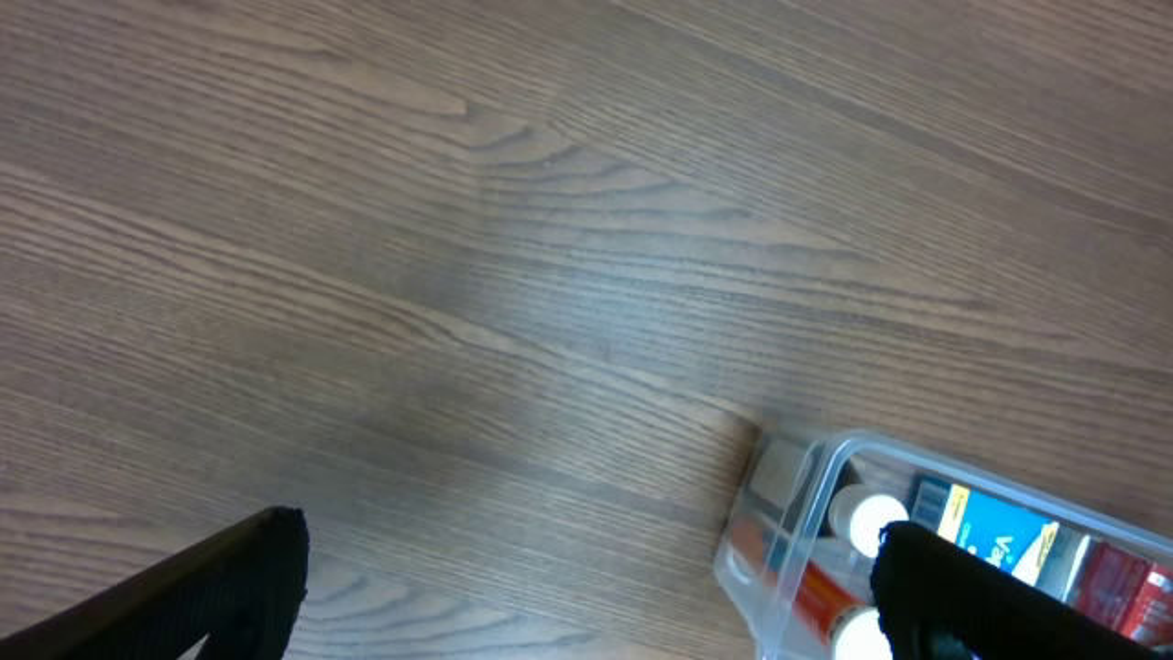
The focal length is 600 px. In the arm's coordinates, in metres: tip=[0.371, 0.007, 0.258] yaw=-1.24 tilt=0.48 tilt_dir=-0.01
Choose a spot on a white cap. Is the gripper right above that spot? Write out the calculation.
White cap: at (862, 512)
Spot straight below the gripper: (511, 385)
Error right in the picture ≈ 0.153 m
Error up in the picture ≈ -0.048 m
Picture right, in the arm's axes = (cos(yaw), sin(yaw)) = (cos(-1.24), sin(-1.24)) = (0.325, -0.946)
Picture up, in the arm's axes = (-sin(yaw), cos(yaw)) = (0.946, 0.325)
Move = error right · picture right + error up · picture up = 0.153 · (0.325, -0.946) + (-0.048) · (0.946, 0.325) = (0.004, -0.160) m
Goal = tip + move = (0.371, 0.007) + (0.004, -0.160) = (0.375, -0.153) m
Length of the move = √(0.004² + (-0.160)²) = 0.160 m
Lined up (within 0.02 m)? 0.160 ≥ 0.02, so no
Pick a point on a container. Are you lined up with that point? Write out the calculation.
Container: at (1096, 561)
Spot straight below the gripper: (511, 385)
Error right in the picture ≈ 0.351 m
Error up in the picture ≈ -0.106 m
Picture right, in the arm's axes = (cos(yaw), sin(yaw)) = (cos(-1.24), sin(-1.24)) = (0.325, -0.946)
Picture up, in the arm's axes = (-sin(yaw), cos(yaw)) = (0.946, 0.325)
Move = error right · picture right + error up · picture up = 0.351 · (0.325, -0.946) + (-0.106) · (0.946, 0.325) = (0.014, -0.366) m
Goal = tip + move = (0.371, 0.007) + (0.014, -0.366) = (0.385, -0.359) m
Length of the move = √(0.014² + (-0.366)²) = 0.366 m
Lined up (within 0.02 m)? 0.366 ≥ 0.02, so no
